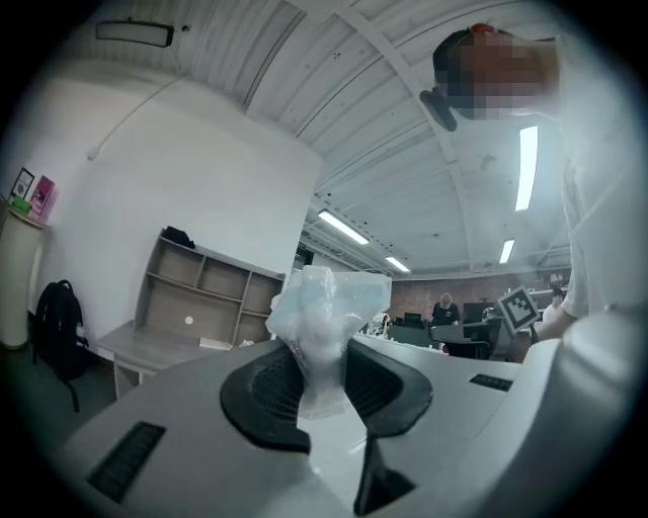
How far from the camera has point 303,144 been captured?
1.564 meters

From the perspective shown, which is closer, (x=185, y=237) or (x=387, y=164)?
(x=185, y=237)

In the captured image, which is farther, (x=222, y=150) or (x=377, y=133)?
(x=377, y=133)

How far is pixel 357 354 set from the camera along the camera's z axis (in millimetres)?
79

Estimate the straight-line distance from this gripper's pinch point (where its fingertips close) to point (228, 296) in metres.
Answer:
1.110

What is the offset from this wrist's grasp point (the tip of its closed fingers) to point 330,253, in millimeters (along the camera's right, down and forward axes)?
(199, -221, 4663)

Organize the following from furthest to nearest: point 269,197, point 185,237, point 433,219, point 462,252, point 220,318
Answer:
1. point 462,252
2. point 433,219
3. point 269,197
4. point 220,318
5. point 185,237

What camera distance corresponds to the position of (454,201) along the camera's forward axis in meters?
1.851

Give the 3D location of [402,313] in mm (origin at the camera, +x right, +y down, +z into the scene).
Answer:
(2730, 1902, 4771)

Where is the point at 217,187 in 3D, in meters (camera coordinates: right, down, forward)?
(-0.813, -0.543, 0.953)

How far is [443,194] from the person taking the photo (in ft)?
5.938

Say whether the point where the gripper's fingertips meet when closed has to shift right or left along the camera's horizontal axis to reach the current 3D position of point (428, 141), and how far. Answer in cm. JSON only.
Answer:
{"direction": "right", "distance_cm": 113.8}

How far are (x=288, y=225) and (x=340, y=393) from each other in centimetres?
135.6

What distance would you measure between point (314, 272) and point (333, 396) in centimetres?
8.8

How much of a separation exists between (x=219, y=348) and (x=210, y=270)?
0.521 m

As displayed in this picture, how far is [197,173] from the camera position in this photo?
2.803ft

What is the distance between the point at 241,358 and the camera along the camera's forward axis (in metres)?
0.067

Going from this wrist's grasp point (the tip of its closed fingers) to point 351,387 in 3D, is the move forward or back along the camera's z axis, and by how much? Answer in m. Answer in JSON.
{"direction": "back", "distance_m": 0.030}

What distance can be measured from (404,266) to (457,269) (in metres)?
1.881

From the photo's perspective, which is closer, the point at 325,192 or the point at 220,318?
the point at 220,318

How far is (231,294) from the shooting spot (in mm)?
972

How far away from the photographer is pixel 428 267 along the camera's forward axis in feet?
14.371

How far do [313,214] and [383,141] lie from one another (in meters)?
1.912

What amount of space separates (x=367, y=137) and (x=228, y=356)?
202.1 centimetres

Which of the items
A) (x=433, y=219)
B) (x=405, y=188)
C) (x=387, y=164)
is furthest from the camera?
(x=433, y=219)

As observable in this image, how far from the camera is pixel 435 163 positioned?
142.5 centimetres

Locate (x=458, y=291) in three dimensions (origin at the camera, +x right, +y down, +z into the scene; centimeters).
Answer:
(406.7, 101.0, 366.4)
